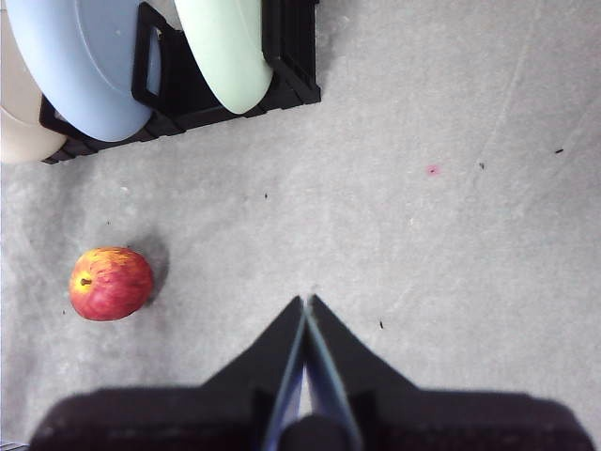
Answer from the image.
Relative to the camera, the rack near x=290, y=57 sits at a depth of 353 mm.
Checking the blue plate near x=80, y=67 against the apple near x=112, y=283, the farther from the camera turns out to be the apple.
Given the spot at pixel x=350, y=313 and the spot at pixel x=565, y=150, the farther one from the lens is the spot at pixel x=350, y=313.
